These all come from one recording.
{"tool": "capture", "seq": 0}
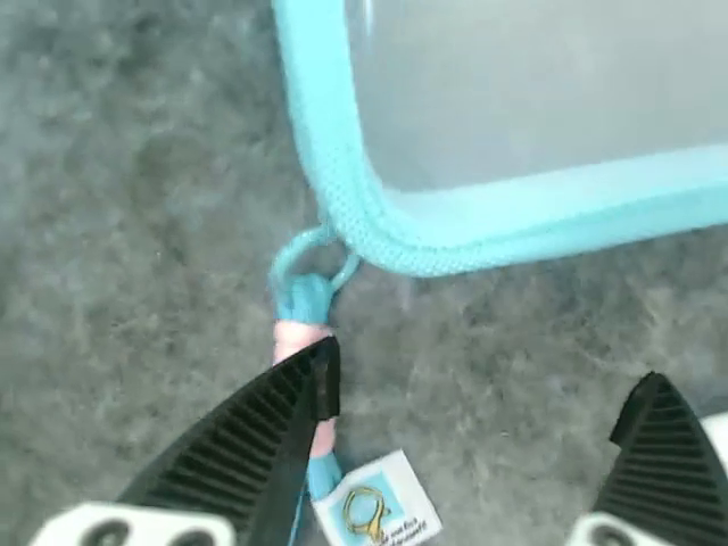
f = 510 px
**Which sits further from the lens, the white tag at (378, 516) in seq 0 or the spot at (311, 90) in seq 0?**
the white tag at (378, 516) in seq 0

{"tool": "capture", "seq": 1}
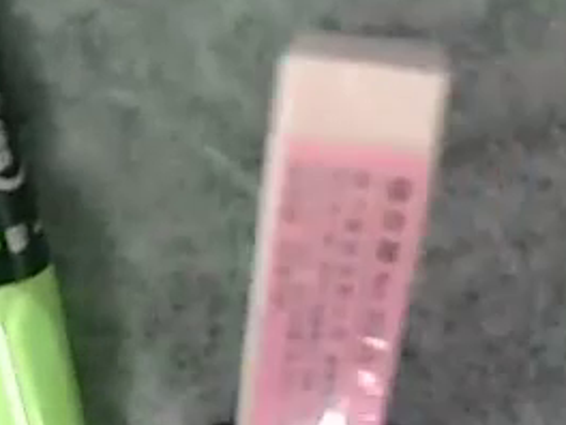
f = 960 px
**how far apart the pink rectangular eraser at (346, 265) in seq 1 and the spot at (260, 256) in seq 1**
11 mm

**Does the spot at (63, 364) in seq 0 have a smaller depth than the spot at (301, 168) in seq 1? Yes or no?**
no

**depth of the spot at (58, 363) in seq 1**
121 mm

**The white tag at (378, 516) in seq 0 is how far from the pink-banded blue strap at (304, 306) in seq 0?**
64 mm

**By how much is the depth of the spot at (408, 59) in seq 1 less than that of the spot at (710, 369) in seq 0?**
28 mm

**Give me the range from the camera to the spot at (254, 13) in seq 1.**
108 mm

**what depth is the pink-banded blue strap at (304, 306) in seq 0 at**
124 mm

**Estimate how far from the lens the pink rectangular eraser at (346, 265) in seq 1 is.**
105 mm

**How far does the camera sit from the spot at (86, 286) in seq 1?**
122 mm

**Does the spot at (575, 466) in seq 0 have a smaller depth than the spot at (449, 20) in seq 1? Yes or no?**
no

